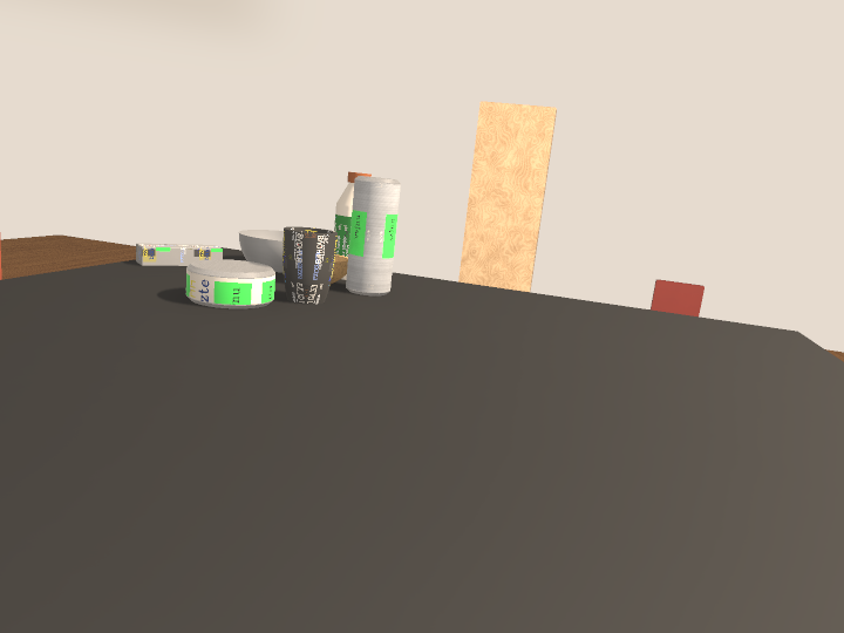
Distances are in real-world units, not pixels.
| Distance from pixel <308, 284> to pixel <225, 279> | 88mm |
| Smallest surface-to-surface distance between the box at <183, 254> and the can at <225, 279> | 150mm |
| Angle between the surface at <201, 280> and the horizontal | 89° |
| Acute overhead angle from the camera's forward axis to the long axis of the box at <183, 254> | 53° |
